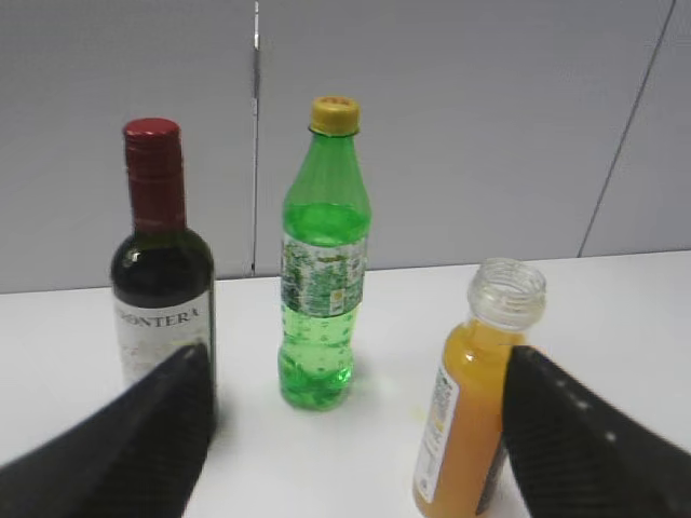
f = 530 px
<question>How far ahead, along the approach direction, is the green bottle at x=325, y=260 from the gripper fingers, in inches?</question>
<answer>9.1 in</answer>
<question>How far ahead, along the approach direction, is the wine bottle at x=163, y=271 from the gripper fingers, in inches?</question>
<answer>7.7 in</answer>
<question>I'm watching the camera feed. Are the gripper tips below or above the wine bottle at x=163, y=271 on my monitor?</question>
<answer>below</answer>
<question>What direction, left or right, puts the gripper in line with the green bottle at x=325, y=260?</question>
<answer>left</answer>
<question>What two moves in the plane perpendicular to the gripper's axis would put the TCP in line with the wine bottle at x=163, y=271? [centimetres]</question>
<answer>left 11.6 cm; down 5.7 cm</answer>
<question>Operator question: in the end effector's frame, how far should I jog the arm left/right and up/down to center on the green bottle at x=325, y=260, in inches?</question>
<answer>left 0.8 in; down 2.5 in</answer>
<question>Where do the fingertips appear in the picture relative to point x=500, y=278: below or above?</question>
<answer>below</answer>
